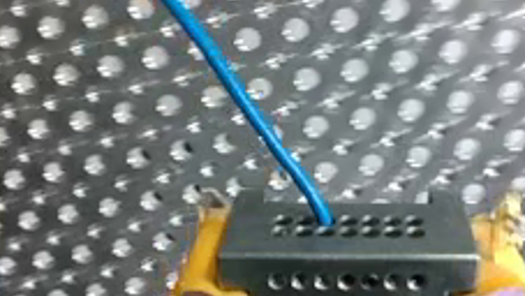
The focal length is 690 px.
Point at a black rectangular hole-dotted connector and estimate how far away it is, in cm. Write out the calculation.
Pixel: (392, 255)
Edges: (223, 247), (475, 247)
Apparent size = 475 - 223 = 252 px
Physical size ≈ 4.2 cm
Distance from the camera = focal length · physical size / apparent size = 690 · 4.2 / 252 = 11.5 cm
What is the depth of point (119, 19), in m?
0.285
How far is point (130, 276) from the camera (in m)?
0.325
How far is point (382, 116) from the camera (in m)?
0.286
